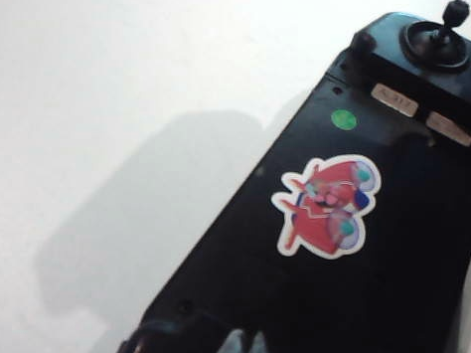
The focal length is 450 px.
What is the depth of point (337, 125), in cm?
16.7
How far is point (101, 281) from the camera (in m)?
0.149
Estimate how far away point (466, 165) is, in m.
0.170
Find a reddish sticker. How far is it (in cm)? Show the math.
Pixel: (329, 198)
Endpoints: (276, 207), (373, 207)
Size in pixels = 373 − 276 = 97 px
Real size ≈ 3.2 cm
Distance from the camera = focal length × real size / size in pixels = 450 × 3.2 / 97 = 14.8 cm
